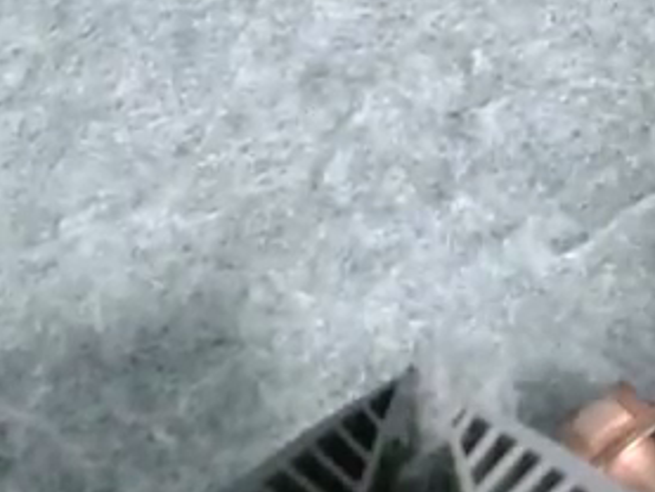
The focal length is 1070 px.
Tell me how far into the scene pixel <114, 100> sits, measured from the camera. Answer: 7.8 inches.
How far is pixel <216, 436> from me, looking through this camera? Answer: 6.9 inches.
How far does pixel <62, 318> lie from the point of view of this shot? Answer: 7.3 inches.
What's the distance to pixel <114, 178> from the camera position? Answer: 7.6 inches.
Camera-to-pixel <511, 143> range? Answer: 7.3 inches.
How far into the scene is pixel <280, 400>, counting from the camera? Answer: 6.9 inches.
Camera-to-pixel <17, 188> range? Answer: 7.7 inches.
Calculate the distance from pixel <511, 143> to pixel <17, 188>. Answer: 3.4 inches.
